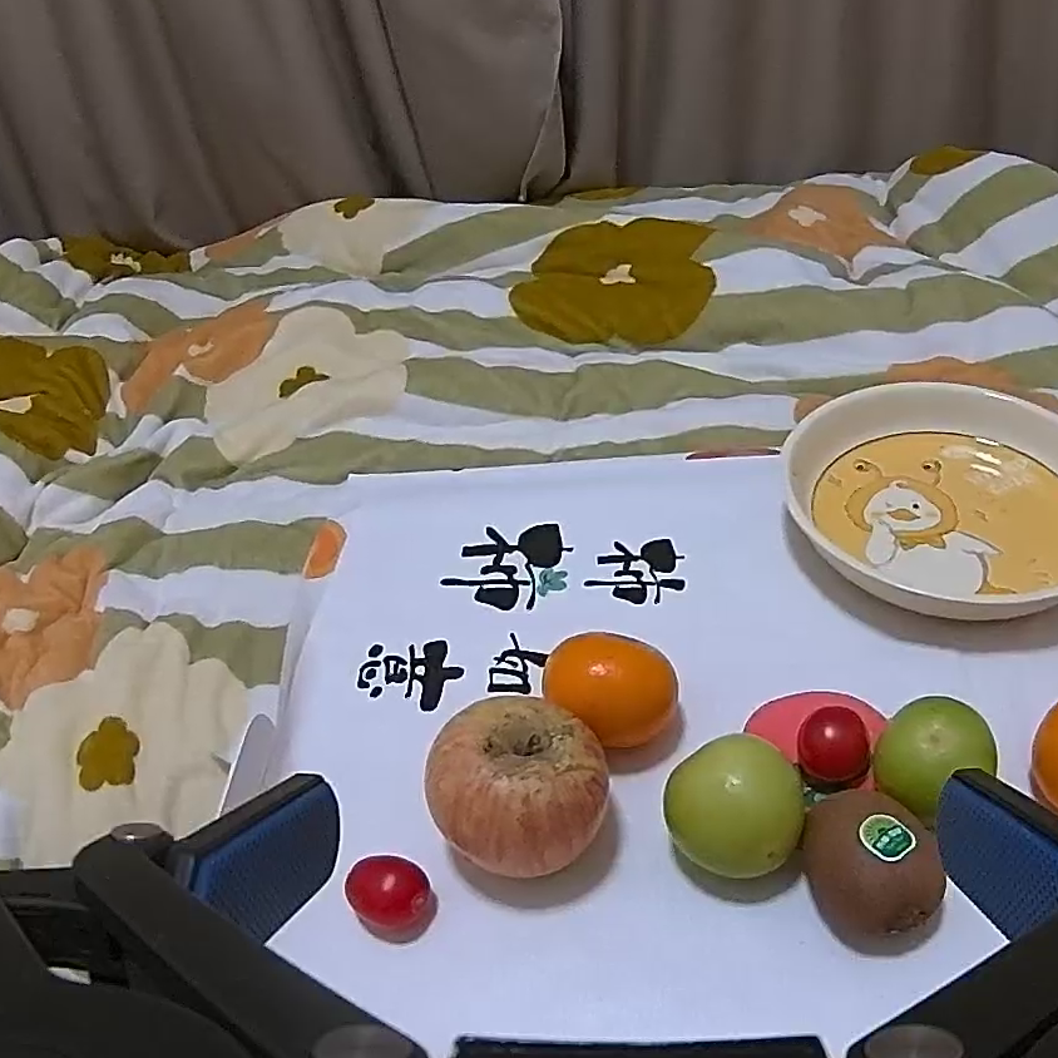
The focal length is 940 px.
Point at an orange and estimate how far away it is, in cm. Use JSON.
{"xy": [619, 685], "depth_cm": 39.3}
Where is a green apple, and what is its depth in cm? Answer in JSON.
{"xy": [737, 792], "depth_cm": 34.5}
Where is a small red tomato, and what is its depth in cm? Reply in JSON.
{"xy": [389, 894], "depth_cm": 34.6}
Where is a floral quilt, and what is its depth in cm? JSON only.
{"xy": [110, 493], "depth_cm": 94.3}
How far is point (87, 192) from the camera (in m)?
1.405
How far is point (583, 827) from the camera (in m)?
0.346
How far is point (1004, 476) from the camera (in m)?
0.537
